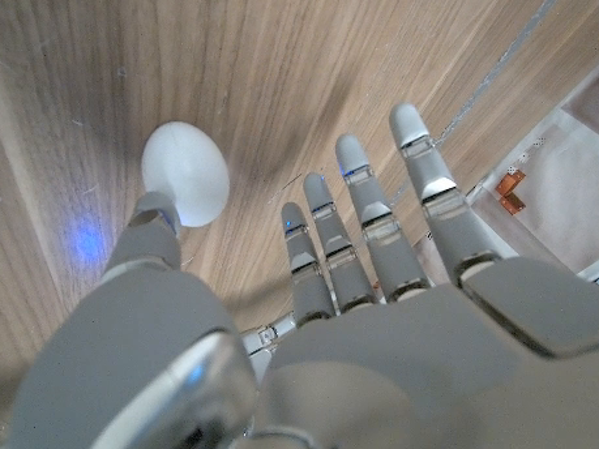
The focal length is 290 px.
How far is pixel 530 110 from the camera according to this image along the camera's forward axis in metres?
0.41

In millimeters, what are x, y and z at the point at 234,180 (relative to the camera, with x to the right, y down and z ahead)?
(-48, -29, 215)

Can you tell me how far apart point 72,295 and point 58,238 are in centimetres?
6.5

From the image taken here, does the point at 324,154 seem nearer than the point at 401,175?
Yes

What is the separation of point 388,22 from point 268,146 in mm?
102

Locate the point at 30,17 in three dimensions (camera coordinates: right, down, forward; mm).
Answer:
(-94, -66, 103)

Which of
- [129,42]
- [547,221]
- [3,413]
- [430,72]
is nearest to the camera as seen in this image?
[129,42]

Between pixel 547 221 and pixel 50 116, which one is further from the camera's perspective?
pixel 547 221

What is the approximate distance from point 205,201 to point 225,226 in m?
0.12

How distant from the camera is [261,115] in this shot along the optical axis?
183 millimetres

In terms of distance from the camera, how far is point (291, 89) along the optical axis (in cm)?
18.1

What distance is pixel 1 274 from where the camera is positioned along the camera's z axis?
172 mm

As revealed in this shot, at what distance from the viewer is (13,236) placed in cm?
15.9

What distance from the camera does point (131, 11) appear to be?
0.377 feet

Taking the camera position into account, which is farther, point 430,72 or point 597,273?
point 597,273

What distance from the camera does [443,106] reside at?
284 mm

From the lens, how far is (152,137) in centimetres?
13.4

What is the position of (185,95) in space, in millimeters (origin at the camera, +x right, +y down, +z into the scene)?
(-58, -60, 150)

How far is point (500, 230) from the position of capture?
0.54 meters

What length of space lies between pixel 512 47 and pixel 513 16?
0.04 m

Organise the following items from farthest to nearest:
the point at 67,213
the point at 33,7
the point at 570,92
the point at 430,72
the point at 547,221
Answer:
the point at 547,221 → the point at 570,92 → the point at 430,72 → the point at 67,213 → the point at 33,7

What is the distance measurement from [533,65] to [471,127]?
75 millimetres

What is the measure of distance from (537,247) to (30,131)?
65.0 cm
